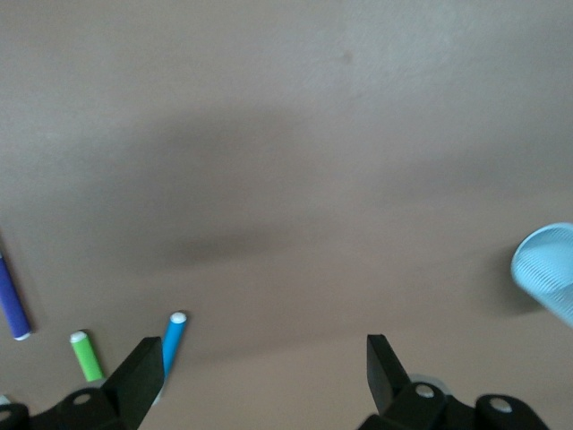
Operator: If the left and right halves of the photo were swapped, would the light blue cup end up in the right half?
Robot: no
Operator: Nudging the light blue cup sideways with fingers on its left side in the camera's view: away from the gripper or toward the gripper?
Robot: away from the gripper
